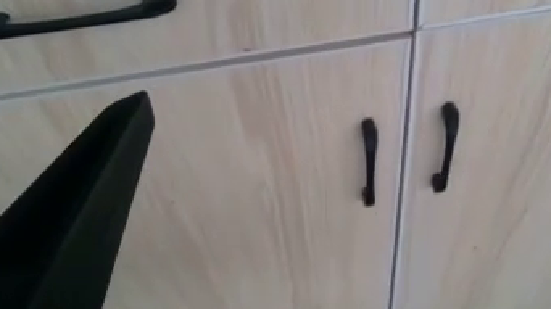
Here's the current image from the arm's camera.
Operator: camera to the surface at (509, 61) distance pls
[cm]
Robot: It's 45.5 centimeters away.
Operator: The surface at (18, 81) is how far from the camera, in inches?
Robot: The surface at (18, 81) sits about 15.9 inches away.
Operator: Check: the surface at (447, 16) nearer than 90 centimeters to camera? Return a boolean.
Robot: true
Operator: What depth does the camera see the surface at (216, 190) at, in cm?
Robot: Its depth is about 56.5 centimeters.
